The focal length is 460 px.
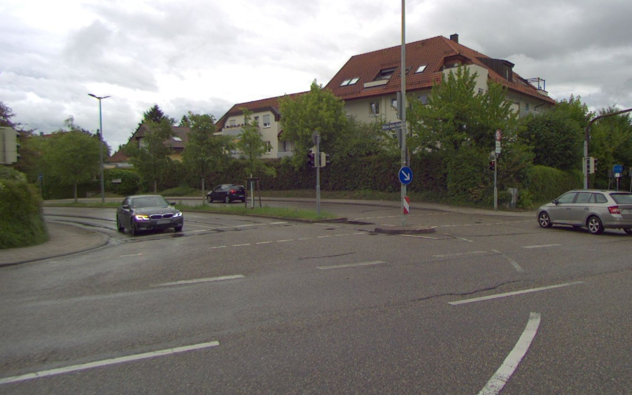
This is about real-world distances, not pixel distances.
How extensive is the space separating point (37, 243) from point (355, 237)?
881cm

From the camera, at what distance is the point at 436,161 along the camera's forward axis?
28.5 m

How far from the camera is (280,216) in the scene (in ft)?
66.4

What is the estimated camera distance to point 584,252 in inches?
391

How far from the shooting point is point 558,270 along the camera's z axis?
7.83 meters

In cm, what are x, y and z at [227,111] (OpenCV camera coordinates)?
(-1058, -994, 5494)

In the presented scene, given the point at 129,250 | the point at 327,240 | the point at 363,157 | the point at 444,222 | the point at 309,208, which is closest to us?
the point at 129,250

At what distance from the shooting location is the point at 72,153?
3921 centimetres

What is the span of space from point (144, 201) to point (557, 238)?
16344 mm

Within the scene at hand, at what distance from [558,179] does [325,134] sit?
18.6m

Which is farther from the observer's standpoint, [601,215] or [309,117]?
[309,117]

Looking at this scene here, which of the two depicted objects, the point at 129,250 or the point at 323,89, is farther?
the point at 323,89

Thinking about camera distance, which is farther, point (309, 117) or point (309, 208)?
point (309, 117)

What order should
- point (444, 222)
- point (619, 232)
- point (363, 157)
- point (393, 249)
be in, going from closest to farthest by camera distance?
point (393, 249)
point (619, 232)
point (444, 222)
point (363, 157)

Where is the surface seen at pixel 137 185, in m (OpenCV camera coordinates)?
(-23.27, -1.47, 60.70)

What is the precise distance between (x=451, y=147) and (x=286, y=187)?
17.0 metres

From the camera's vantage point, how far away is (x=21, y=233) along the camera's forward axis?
43.4ft

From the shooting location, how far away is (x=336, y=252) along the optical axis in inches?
393

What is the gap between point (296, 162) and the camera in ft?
127

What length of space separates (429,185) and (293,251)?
20557 mm

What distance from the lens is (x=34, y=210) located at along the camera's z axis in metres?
15.3

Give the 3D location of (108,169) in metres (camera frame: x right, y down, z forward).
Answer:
(-25.04, -3.31, 56.01)

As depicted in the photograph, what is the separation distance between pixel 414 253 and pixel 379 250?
31.9 inches
